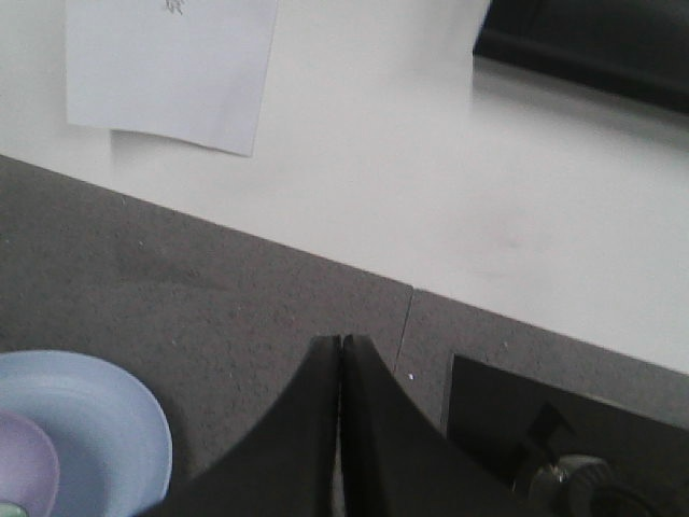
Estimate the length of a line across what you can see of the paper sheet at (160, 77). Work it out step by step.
Physical size ≈ 21.1 cm
Edges: (67, 77), (264, 77)
Size in pixels = 264 - 67 = 197 px
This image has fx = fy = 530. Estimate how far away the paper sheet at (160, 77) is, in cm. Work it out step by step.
Depth = focal length · physical size / size in pixels = 530 · 21.1 / 197 = 56.8 cm
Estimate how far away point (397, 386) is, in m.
0.093
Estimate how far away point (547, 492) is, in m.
0.445
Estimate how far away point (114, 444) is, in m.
0.412
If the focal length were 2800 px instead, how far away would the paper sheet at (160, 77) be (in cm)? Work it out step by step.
Depth = focal length · physical size / size in pixels = 2800 · 21.1 / 197 = 299.9 cm
